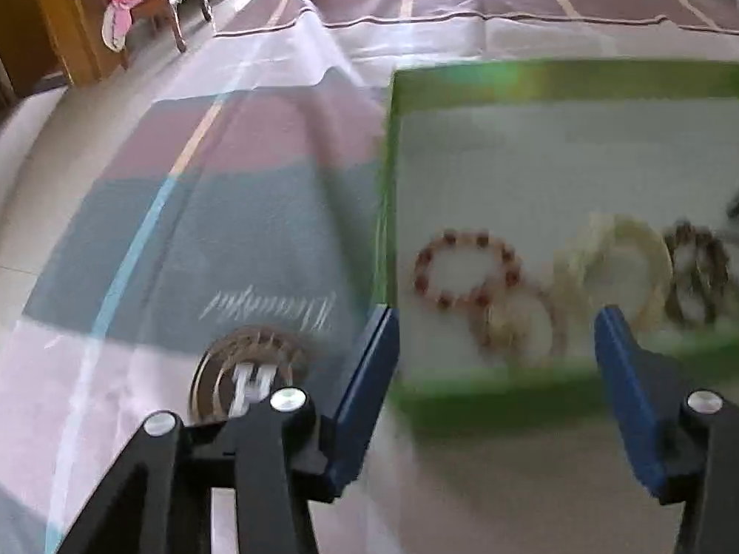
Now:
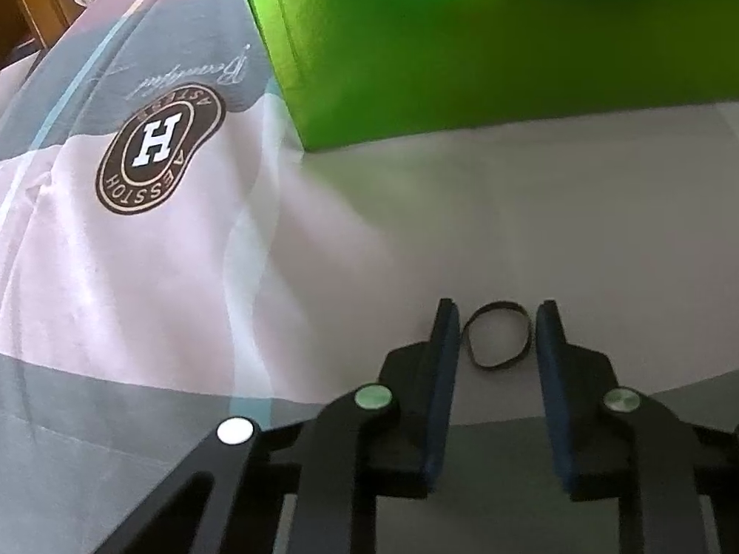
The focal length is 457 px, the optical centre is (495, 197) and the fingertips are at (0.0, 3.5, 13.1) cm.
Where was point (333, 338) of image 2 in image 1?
out of view
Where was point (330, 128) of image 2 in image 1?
[436, 421]
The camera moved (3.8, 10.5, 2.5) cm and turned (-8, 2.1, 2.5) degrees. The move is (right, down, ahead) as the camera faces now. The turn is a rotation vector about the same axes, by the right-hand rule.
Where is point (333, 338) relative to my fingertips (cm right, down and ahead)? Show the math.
Match in image 1: out of view, so can't triangulate
Depth by eye ≈ 12.7 cm
Right of the camera ≈ -4.9 cm
Down from the camera ≈ 4.3 cm
From the fingertips = (right, down, depth) - fingertips = (-4.9, 4.3, 12.7) - (0.0, 3.5, 13.1) = (-4.9, 0.8, -0.4) cm
Would the fingertips close on that exact spot? maybe
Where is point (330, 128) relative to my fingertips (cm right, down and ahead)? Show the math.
Match in image 1: (436, 421)
Lens distortion: too large to triangulate
Depth by eye ≈ 16.3 cm
Right of the camera ≈ -6.2 cm
Down from the camera ≈ -2.6 cm
From the fingertips = (right, down, depth) - fingertips = (-6.2, -2.6, 16.3) - (0.0, 3.5, 13.1) = (-6.2, -6.1, 3.2) cm
Would the fingertips close on that exact spot? no
